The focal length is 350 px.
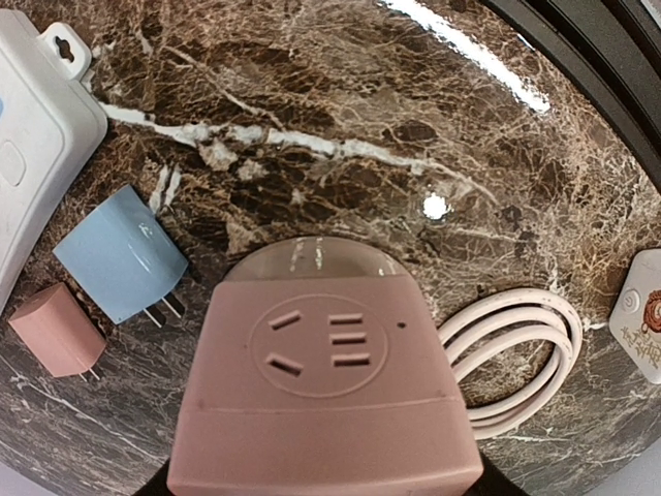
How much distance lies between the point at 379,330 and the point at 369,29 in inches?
3.73

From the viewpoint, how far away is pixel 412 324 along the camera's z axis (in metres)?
0.081

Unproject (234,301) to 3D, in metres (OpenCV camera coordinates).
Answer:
(-0.022, 0.013, 0.088)

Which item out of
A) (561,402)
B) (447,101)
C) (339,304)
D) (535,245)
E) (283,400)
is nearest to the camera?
(283,400)

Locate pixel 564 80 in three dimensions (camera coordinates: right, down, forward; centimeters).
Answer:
(9.5, -6.6, 10.6)

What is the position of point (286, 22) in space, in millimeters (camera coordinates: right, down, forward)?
(-12, -76, 101)

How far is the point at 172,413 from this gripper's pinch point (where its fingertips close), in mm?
157

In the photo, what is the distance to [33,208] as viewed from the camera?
10.2cm

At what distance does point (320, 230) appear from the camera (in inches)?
5.46

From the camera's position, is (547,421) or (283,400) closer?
(283,400)

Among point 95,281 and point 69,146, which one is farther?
point 95,281

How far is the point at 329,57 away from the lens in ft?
0.352

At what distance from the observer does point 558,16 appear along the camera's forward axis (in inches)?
3.66

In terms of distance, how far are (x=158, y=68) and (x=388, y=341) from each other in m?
0.117

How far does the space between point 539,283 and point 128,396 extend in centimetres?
25.0

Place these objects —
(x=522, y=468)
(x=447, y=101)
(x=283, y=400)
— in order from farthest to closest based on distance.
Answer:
(x=522, y=468) > (x=447, y=101) > (x=283, y=400)

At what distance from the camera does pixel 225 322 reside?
0.082 meters

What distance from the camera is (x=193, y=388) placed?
6.6 centimetres

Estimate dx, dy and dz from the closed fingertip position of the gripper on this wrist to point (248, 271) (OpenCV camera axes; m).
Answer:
(-0.030, -0.046, 0.039)

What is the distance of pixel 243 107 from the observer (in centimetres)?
11.6

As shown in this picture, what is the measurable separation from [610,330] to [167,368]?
261mm

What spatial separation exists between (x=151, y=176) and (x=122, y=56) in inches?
1.94

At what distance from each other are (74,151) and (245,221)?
0.071 metres

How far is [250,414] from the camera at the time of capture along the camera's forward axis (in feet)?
0.201

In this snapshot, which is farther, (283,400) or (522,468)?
(522,468)

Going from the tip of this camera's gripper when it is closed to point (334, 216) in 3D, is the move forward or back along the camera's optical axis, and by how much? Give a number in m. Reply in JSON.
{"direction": "forward", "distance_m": 0.043}

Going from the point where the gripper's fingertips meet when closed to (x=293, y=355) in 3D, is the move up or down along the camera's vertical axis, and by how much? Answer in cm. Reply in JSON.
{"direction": "up", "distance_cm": 3.1}
